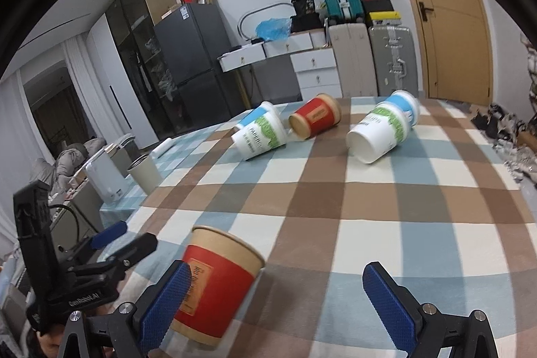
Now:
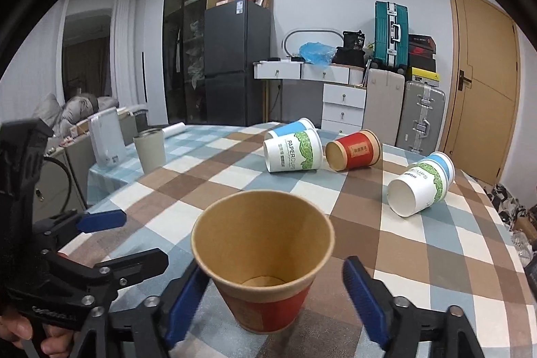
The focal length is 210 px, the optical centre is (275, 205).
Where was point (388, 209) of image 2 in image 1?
[354, 161]
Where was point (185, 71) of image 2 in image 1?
[157, 88]
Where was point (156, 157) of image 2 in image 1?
[152, 178]
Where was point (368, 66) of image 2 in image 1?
[327, 25]
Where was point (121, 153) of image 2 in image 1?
[123, 185]
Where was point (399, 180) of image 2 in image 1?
[352, 132]
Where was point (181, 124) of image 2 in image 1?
[168, 139]
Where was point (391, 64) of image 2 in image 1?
[348, 16]
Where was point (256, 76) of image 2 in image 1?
[225, 69]
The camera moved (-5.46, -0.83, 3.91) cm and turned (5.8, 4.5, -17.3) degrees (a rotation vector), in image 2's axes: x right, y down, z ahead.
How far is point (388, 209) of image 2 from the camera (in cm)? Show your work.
In image 1: (354, 161)
Lens distortion: too large to triangulate
Depth ≈ 26.6 cm
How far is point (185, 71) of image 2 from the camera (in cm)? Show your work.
In image 1: (157, 88)
Lens distortion: too large to triangulate
Depth ≈ 204.7 cm
